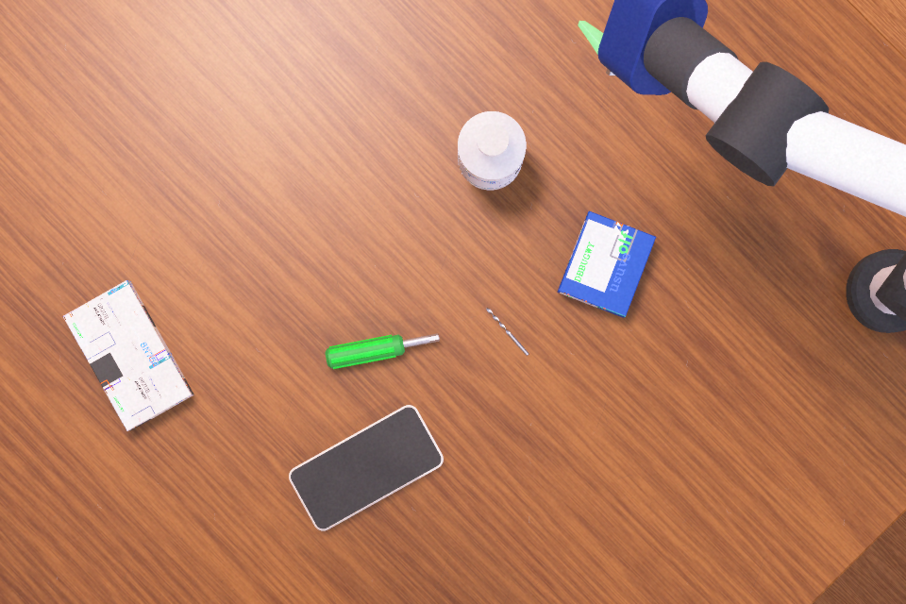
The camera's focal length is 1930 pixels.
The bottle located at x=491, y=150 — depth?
1.79m.

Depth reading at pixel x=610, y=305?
1.91m.

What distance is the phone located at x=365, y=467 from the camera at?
1.92m.

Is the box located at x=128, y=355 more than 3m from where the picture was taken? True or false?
False.

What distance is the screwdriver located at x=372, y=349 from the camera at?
1.91m.

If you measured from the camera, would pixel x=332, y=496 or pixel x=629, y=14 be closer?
Pixel x=629, y=14.

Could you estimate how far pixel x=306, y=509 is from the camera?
1.92m.

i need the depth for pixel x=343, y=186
1.94m.

